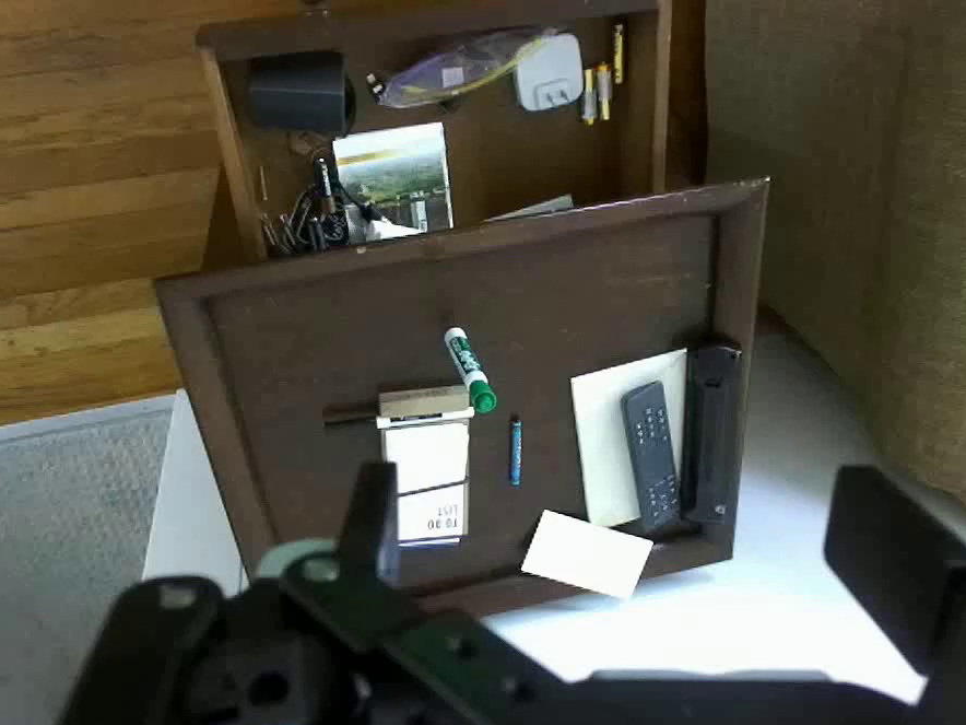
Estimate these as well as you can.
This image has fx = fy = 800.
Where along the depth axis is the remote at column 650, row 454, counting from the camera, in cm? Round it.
About 78 cm
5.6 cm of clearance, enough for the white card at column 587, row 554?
No
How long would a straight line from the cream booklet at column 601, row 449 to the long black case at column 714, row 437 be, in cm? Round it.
About 11 cm
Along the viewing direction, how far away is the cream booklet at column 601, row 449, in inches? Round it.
About 31 in
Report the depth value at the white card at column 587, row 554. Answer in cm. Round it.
About 85 cm
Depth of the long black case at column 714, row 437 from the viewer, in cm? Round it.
About 77 cm
